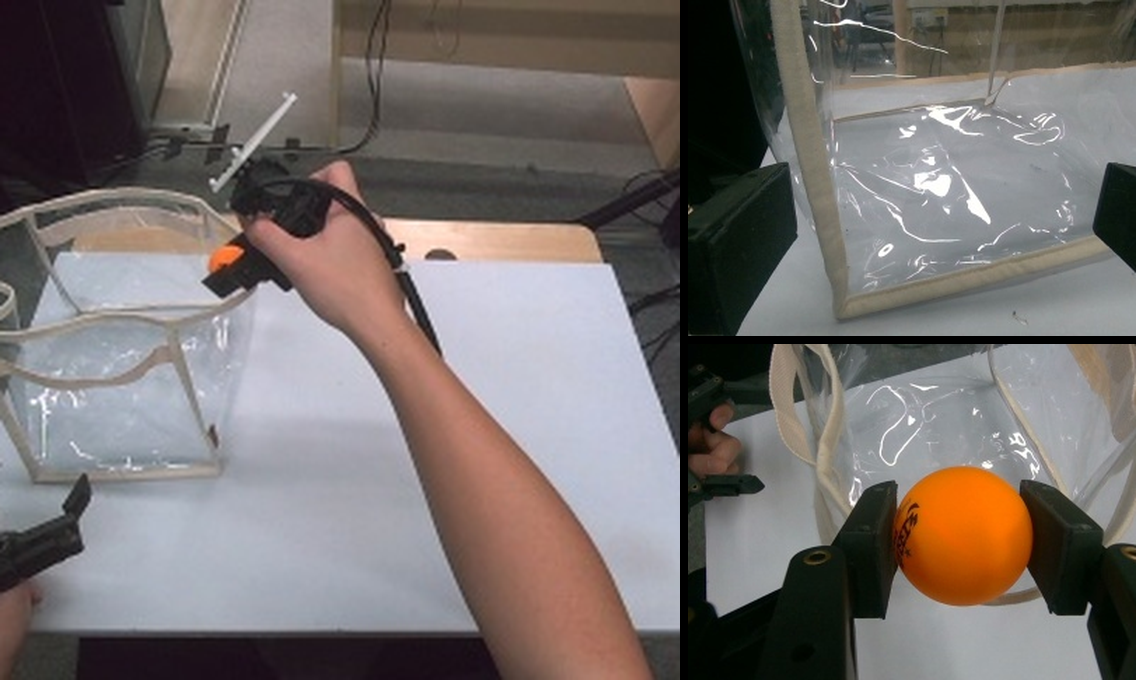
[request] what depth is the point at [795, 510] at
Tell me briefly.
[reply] Depth: 363 millimetres.
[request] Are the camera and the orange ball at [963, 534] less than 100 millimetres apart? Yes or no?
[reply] yes
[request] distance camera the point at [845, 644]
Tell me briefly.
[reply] 52 millimetres or so.
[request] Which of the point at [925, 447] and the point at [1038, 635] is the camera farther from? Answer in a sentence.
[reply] The more distant is the point at [925, 447].
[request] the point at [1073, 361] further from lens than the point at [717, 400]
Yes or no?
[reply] yes
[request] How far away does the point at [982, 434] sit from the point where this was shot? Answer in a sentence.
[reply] It's roughly 357 millimetres from the lens.
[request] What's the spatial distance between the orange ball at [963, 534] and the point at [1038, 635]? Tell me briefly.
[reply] Somewhere around 251 millimetres.
